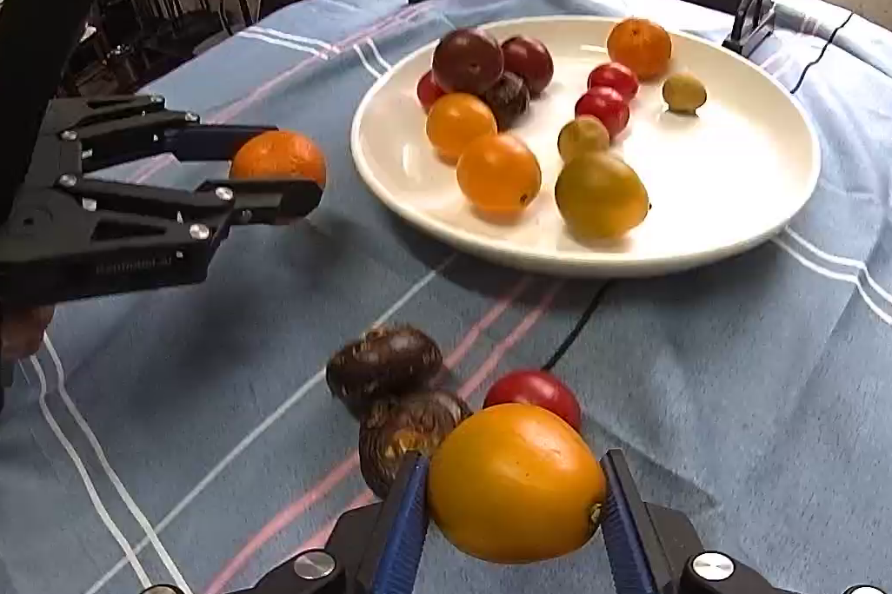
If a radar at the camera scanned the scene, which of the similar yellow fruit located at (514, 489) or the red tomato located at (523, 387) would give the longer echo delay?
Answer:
the red tomato
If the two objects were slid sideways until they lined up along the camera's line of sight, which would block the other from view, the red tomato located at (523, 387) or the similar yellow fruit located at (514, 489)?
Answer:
the similar yellow fruit
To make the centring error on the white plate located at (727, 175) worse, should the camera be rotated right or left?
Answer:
left
